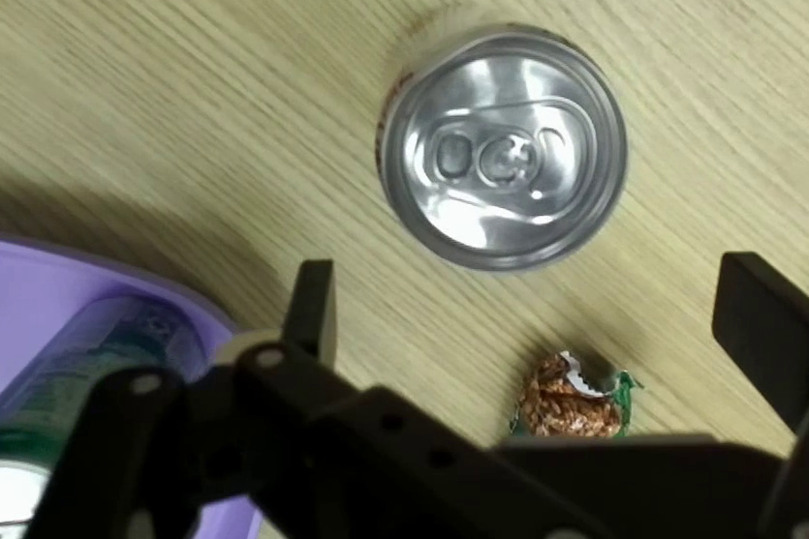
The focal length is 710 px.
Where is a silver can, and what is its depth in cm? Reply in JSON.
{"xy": [500, 155], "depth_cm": 15.6}
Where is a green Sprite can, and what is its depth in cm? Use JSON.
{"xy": [130, 331], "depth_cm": 24.2}
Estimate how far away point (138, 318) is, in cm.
25.2
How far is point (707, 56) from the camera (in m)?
0.248
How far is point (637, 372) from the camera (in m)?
0.287
